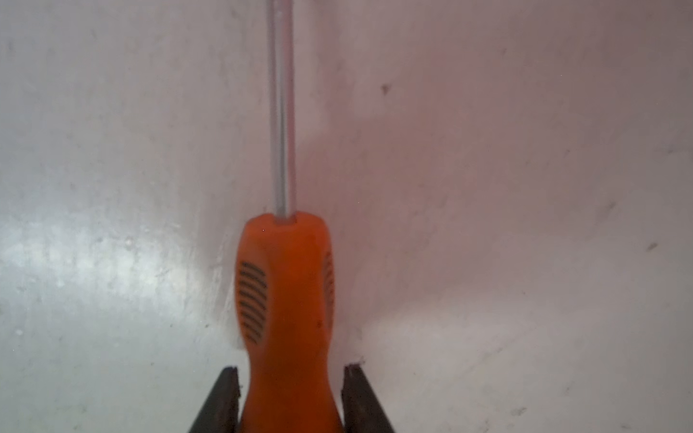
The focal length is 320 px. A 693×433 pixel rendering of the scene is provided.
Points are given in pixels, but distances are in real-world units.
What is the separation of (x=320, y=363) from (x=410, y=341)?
56 mm

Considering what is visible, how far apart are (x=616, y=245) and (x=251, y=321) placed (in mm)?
120

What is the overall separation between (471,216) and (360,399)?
58 mm

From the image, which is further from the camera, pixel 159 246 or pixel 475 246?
pixel 475 246

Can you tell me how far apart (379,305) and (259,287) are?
0.052 meters

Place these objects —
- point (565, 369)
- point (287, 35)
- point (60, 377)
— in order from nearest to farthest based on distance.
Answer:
point (287, 35) → point (60, 377) → point (565, 369)

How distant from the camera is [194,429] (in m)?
0.066

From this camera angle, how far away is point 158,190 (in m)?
0.077

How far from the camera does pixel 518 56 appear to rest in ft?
0.288

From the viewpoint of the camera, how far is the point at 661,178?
11.5 cm

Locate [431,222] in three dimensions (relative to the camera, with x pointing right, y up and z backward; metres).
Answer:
(0.024, -0.001, -0.101)

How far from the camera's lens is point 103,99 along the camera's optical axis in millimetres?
65

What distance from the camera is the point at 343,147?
3.36 inches

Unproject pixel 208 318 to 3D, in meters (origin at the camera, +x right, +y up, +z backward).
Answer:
(-0.043, -0.030, -0.096)

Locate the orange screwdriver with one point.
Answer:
(283,302)

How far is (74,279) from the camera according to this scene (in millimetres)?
80

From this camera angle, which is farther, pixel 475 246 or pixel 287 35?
pixel 475 246

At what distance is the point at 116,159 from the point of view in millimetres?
71
